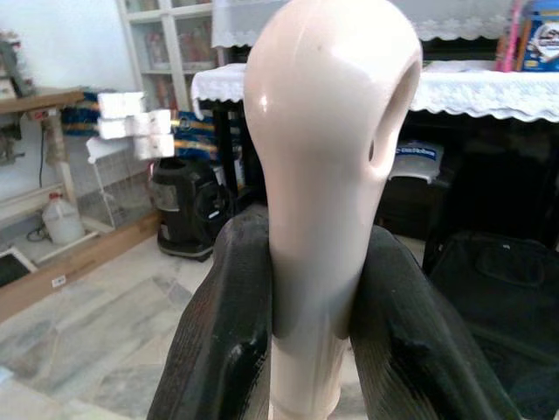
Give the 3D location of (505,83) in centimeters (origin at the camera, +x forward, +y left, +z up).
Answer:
(96.8, -61.0, 34.5)

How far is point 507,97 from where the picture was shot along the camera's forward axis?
0.974 m

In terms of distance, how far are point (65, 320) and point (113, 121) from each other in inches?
30.56

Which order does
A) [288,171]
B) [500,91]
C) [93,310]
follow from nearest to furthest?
[288,171] < [500,91] < [93,310]

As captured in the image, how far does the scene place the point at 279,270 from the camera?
0.244 feet

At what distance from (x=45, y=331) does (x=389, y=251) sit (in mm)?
1431

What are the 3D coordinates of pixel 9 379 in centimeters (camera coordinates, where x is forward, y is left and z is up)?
(101.9, 79.6, -49.3)

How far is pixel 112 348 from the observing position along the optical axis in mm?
1101

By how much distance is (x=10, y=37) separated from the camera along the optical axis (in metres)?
1.282

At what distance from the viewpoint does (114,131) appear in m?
1.449

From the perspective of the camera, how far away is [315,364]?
0.089m

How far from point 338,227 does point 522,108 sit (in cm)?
114.4

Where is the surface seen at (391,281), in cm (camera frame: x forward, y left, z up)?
(6.6, -2.0, -1.4)

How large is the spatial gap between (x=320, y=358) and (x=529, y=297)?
106.0 centimetres

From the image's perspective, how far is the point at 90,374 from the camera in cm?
102.4

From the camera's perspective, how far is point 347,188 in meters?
0.061

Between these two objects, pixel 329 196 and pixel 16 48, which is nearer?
pixel 329 196

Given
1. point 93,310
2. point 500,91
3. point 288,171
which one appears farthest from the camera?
point 93,310

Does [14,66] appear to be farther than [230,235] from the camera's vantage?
Yes

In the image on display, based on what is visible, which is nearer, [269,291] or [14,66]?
[269,291]

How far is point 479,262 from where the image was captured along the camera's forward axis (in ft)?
3.412

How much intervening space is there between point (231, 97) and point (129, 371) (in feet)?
3.306

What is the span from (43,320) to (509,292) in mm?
1472
